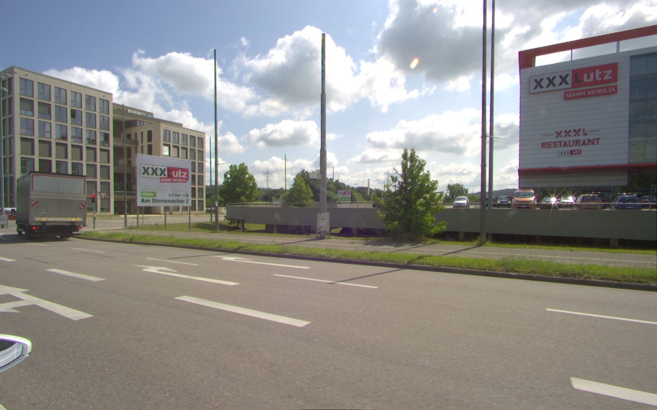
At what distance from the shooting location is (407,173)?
1620 centimetres

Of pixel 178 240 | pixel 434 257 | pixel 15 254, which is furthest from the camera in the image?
pixel 178 240

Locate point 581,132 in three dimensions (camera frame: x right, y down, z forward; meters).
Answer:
(43.81, -13.18, 58.23)

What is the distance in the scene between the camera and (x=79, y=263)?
1029 centimetres

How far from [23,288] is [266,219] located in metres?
19.3

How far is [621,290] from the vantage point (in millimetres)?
6816

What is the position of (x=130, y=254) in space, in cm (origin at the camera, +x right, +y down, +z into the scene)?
(-751, 156, 1274)

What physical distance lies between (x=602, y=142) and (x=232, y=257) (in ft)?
224

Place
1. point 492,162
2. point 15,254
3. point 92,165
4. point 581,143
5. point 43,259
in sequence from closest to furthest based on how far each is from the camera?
point 43,259 → point 15,254 → point 492,162 → point 581,143 → point 92,165

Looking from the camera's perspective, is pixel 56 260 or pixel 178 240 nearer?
pixel 56 260

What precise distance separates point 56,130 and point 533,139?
9201cm

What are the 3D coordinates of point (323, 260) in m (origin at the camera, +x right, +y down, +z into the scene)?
(-0.19, 1.55, 11.02)

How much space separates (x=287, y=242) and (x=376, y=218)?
7.69 m

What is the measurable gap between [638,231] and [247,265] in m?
17.0

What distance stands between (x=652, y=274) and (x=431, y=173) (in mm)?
8605

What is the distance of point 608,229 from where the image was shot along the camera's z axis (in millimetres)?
15522

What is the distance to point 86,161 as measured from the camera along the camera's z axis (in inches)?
2821

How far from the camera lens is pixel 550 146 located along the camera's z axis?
60.6 meters

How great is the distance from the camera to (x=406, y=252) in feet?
38.6

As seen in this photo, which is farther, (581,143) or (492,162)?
(581,143)

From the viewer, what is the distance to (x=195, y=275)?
8.38m

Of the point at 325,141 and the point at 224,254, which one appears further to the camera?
the point at 325,141

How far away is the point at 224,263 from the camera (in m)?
10.6
